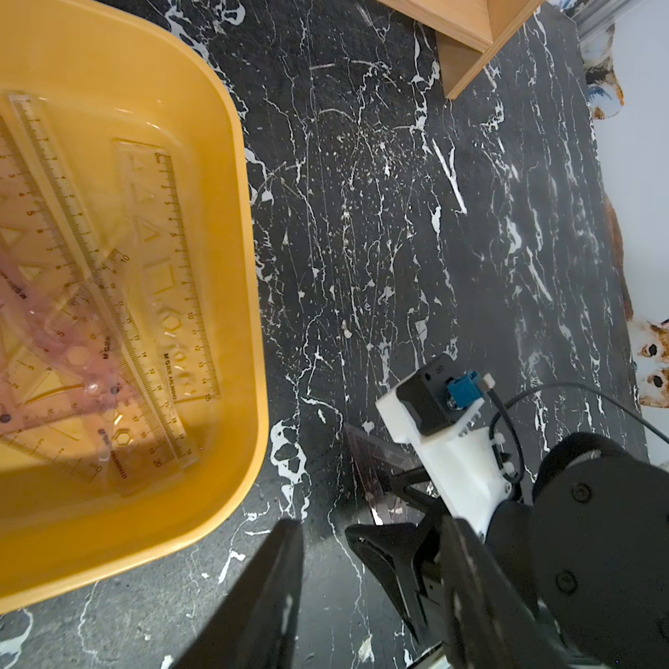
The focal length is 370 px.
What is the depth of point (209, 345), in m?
0.243
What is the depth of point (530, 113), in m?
0.500
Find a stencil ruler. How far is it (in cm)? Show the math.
Position in the image: (166, 282)
Opposite edges: (137, 143), (189, 400)
Apparent size = sqrt((189 - 137)^2 + (400 - 143)^2) = 262 px
True size ≈ 15.5 cm
Distance = focal length * true size / apparent size = 370 * 15.5 / 262 = 21.9 cm
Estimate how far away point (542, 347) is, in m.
0.452
